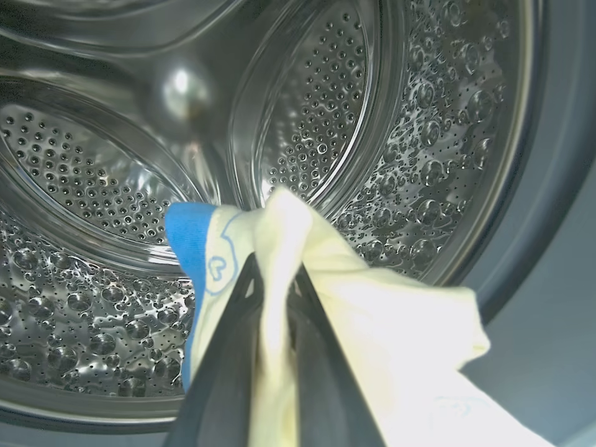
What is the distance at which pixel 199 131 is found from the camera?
0.361m

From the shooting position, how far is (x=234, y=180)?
379 millimetres

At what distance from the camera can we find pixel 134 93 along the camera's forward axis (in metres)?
0.333

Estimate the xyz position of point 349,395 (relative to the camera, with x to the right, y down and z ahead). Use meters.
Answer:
(0.010, 0.032, 0.056)

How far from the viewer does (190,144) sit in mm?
364

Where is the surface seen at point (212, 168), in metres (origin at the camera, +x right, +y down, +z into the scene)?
(-0.107, -0.068, 0.373)

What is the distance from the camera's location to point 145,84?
1.083 ft

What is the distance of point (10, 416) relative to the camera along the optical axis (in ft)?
0.503

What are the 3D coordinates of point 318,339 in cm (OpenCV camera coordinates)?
(0.5, 2.7, 7.1)

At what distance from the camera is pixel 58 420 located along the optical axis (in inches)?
6.35

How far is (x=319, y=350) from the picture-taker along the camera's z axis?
0.068 m

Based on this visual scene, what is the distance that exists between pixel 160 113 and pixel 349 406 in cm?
37.5

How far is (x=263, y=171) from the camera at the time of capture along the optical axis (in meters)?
0.382
